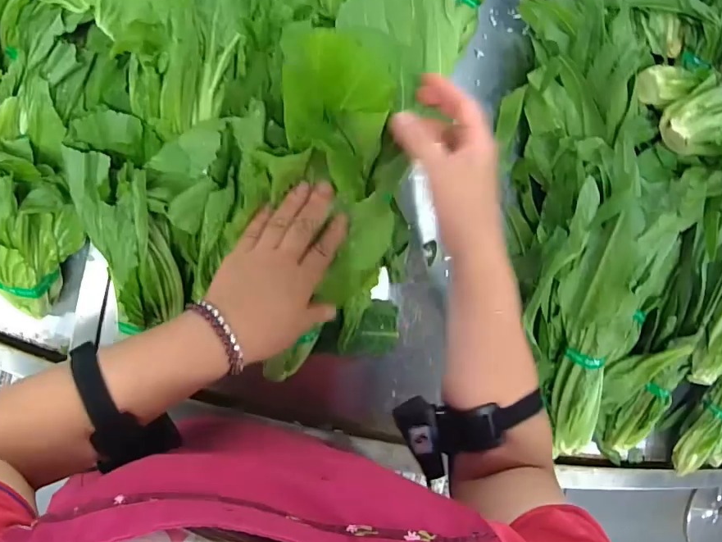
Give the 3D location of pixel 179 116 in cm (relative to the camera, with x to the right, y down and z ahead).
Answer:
(-14.7, -12.8, 38.4)

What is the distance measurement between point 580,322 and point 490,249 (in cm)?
18.5

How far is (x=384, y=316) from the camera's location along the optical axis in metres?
0.546

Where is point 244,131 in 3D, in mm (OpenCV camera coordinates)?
(-92, -113, 388)

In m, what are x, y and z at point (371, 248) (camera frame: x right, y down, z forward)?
(0.010, -0.020, 0.448)

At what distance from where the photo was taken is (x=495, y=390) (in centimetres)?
38.2

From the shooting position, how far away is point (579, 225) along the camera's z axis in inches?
18.07

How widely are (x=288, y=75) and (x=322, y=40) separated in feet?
0.128

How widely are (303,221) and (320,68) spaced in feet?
0.405

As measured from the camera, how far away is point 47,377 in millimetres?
288

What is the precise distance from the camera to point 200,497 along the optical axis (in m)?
0.207

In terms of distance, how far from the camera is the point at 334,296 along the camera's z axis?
44.6 cm

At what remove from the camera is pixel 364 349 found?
1.793 ft

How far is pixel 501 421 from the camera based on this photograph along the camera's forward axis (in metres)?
0.381

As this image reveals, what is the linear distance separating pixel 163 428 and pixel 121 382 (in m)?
0.075

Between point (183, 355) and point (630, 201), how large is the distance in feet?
1.330

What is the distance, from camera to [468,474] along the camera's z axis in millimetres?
391
